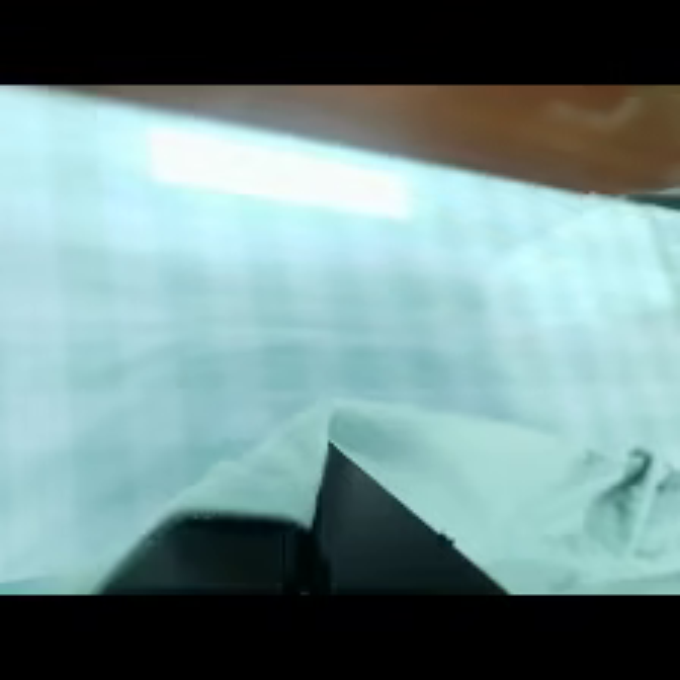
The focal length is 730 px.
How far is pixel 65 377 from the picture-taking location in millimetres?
482

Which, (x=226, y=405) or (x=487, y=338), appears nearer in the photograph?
(x=226, y=405)

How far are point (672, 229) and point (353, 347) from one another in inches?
24.13

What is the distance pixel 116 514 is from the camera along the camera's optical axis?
0.467 m

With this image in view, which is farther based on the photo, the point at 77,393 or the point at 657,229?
the point at 657,229

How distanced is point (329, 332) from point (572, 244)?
392mm

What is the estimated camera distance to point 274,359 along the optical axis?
1.892 feet

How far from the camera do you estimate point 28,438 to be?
455mm

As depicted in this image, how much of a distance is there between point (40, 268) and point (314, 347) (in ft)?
0.719

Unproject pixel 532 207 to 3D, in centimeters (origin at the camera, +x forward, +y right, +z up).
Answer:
(84.4, 25.0, 16.7)

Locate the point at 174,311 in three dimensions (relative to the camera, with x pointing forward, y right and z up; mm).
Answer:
(544, -106, 30)

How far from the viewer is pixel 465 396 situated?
2.220ft

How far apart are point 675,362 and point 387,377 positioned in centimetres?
45.1

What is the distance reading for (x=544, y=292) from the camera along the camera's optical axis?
0.794m

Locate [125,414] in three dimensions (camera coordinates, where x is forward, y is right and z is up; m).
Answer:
(0.495, -0.130, -0.043)

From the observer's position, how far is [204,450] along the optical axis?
1.695ft

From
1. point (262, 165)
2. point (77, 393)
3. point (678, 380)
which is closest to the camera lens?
point (77, 393)

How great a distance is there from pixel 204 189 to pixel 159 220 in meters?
0.055

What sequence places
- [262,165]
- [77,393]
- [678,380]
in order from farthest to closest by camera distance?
[678,380] > [262,165] > [77,393]

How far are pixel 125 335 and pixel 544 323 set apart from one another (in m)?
0.459

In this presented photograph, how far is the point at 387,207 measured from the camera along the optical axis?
71.2 cm

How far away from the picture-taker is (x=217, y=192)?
23.95 inches
